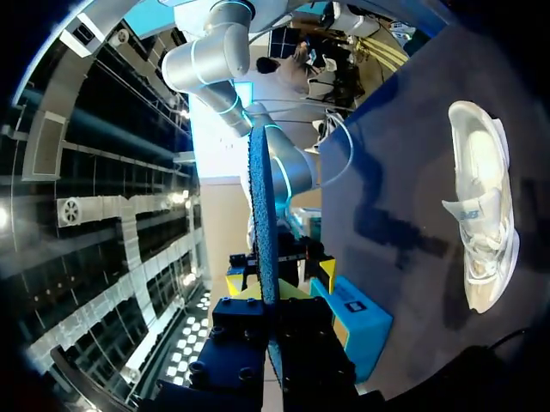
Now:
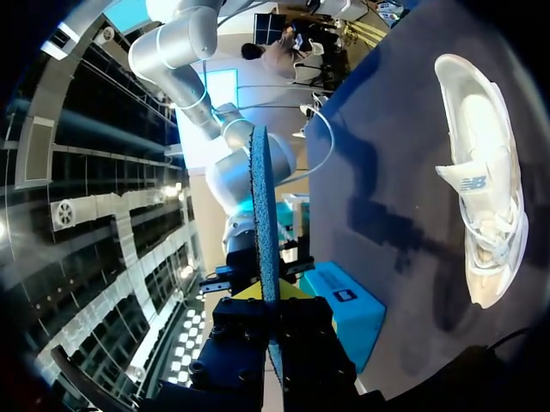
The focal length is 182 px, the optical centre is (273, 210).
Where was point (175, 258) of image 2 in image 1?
[179, 265]
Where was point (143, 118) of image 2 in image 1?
[154, 123]
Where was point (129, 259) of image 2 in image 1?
[132, 262]
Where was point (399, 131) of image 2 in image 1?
[411, 157]
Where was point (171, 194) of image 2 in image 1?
[178, 201]
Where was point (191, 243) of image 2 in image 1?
[195, 251]
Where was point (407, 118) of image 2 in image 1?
[419, 146]
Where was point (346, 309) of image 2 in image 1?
[356, 319]
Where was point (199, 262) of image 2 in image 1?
[203, 270]
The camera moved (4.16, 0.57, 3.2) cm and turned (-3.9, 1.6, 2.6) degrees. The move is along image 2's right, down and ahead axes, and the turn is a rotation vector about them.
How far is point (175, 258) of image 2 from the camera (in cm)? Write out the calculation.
In image 1: (179, 265)
Lens distortion: too large to triangulate
Depth by eye ≈ 566.0 cm
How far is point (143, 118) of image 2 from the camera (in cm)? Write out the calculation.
In image 1: (154, 123)
Lens distortion: too large to triangulate
Depth by eye ≈ 378.3 cm
